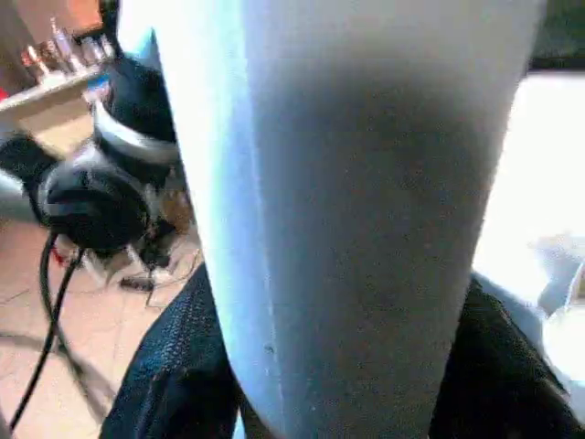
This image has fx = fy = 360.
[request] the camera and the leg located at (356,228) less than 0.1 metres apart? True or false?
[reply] true
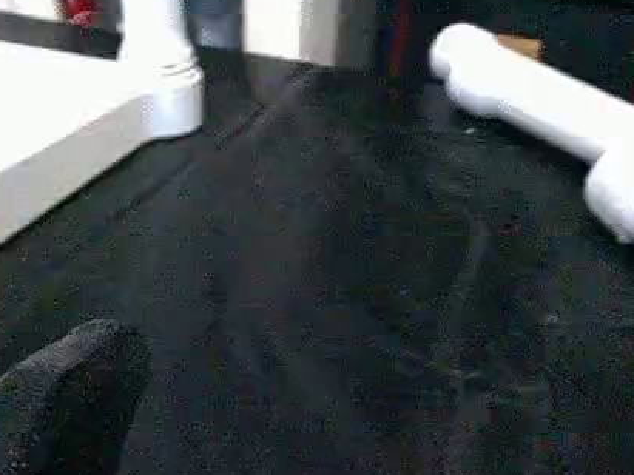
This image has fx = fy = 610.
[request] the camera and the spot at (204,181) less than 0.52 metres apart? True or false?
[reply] true
